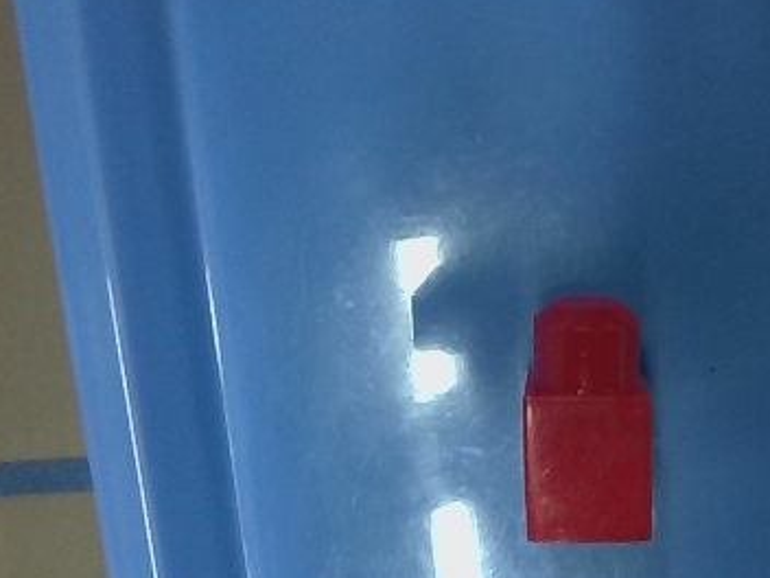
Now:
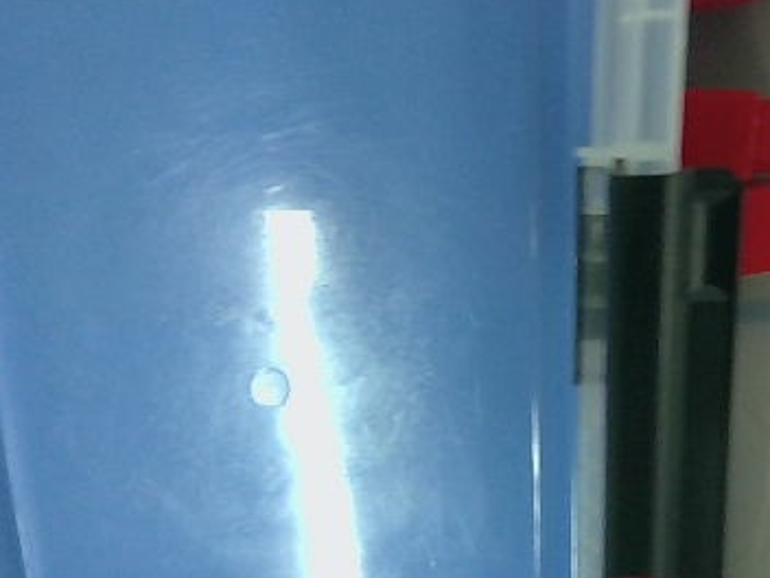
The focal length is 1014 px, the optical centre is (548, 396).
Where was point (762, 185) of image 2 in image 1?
out of view
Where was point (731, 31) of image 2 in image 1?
out of view
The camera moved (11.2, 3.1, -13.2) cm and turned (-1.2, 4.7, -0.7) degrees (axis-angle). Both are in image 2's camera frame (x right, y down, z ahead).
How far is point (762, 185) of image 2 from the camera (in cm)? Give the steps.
Same point in image 1: out of view, so can't triangulate
Estimated depth: about 37.0 cm
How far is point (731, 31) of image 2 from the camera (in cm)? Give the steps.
Same point in image 1: out of view, so can't triangulate
Estimated depth: about 38.5 cm
